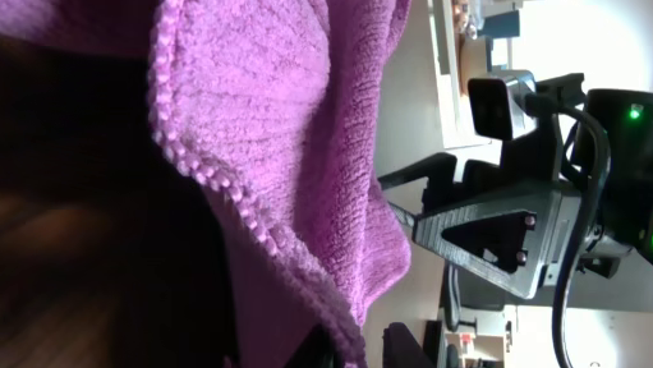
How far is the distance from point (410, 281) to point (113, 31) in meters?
0.398

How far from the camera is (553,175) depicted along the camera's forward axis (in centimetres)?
23.4

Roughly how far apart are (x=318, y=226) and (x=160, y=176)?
84mm

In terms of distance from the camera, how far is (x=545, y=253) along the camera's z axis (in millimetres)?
224

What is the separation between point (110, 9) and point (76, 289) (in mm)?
69

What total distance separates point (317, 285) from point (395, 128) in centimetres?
33.5

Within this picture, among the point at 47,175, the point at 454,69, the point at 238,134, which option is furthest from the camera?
the point at 454,69

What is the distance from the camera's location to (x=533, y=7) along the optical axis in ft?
9.491

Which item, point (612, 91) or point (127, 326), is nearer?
point (127, 326)

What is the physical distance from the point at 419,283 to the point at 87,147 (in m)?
0.451

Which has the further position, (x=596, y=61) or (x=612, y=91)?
(x=596, y=61)

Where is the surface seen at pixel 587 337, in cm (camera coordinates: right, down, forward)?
(230.6, 136.3, 346.0)

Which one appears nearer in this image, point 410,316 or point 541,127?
point 541,127

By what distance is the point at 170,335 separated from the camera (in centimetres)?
12.4

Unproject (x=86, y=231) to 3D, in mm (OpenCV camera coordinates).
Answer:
(-57, 11, 102)

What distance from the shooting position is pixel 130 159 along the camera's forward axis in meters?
0.115

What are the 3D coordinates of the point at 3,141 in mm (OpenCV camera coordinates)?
(-64, -8, 87)

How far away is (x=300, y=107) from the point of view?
0.625 ft

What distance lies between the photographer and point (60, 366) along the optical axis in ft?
0.309

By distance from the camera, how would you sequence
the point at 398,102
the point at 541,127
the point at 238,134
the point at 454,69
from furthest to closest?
the point at 454,69, the point at 398,102, the point at 541,127, the point at 238,134

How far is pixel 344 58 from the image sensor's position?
216mm

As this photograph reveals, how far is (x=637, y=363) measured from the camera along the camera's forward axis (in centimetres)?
342.3

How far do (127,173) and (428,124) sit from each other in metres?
0.561
